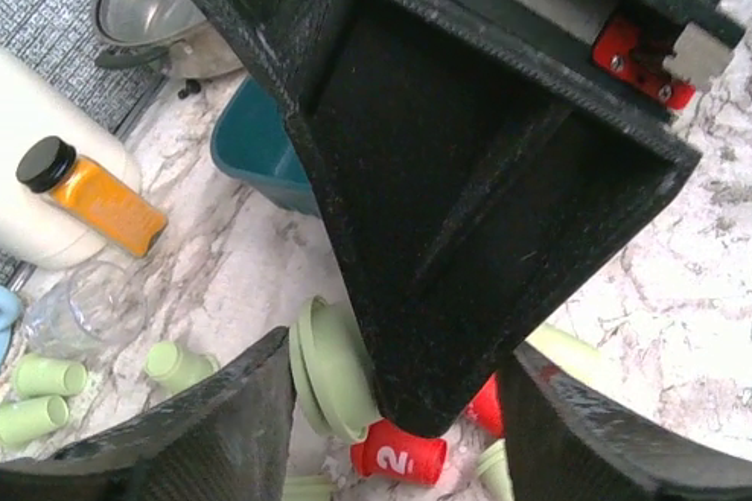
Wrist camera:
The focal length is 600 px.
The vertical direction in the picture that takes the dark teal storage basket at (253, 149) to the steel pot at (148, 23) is up.
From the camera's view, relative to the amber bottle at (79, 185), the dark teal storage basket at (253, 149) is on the right.
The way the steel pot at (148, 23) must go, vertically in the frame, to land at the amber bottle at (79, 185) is down.
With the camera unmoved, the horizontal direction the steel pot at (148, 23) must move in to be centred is right.
